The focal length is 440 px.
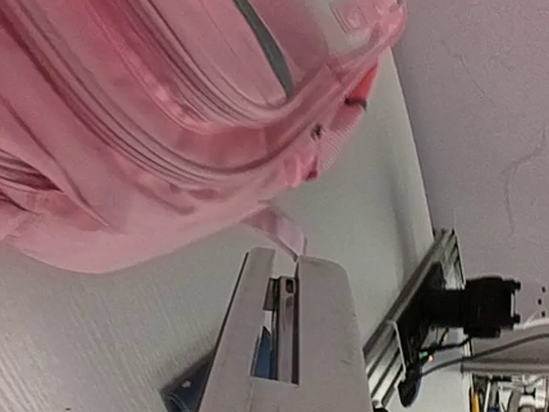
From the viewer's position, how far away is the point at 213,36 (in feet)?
0.573

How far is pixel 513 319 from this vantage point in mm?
506

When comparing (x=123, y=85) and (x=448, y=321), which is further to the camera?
(x=448, y=321)

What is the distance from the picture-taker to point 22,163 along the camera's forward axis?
0.480 ft

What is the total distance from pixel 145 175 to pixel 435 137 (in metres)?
0.637

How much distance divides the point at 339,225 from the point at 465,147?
1.128 ft

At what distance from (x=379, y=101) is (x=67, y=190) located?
1.752 ft

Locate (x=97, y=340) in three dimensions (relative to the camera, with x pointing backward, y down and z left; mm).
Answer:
(-241, 82, 107)

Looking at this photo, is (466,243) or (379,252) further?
(466,243)

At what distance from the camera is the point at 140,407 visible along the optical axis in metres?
0.258

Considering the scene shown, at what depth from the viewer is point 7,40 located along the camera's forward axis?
5.18 inches

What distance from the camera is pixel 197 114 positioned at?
179 millimetres

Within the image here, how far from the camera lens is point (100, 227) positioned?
18.8cm

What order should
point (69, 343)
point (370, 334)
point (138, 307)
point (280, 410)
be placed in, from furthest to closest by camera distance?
1. point (370, 334)
2. point (138, 307)
3. point (69, 343)
4. point (280, 410)

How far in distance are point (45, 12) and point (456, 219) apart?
2.449 feet

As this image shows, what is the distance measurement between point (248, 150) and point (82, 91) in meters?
0.083

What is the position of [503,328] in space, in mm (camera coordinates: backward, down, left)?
(-514, 164, -307)

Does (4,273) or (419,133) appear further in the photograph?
(419,133)

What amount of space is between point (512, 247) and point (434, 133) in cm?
25.3

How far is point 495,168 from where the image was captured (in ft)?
2.209

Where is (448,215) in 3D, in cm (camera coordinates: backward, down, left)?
(-75.2, 1.8, -31.7)

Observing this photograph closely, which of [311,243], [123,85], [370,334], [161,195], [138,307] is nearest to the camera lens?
[123,85]

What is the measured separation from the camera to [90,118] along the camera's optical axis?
0.500 ft
